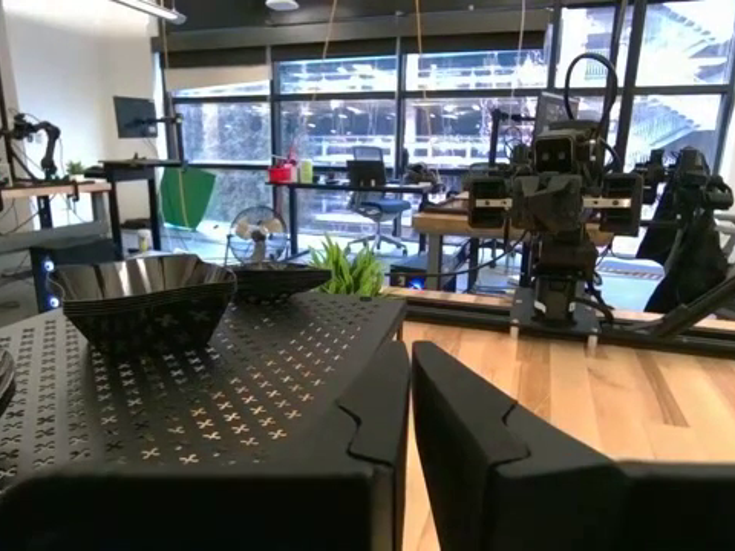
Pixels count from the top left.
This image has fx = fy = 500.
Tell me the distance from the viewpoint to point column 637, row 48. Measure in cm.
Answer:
397.1
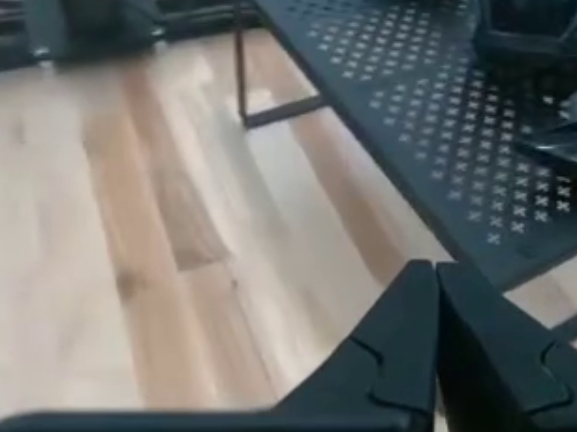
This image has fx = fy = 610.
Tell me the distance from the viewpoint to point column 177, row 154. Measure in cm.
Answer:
55.3
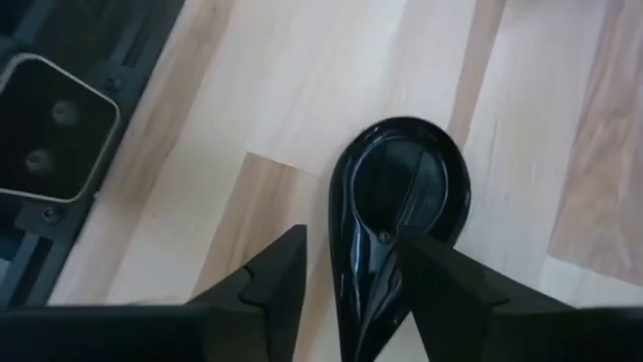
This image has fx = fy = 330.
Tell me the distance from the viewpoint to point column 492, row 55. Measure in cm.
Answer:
14.7
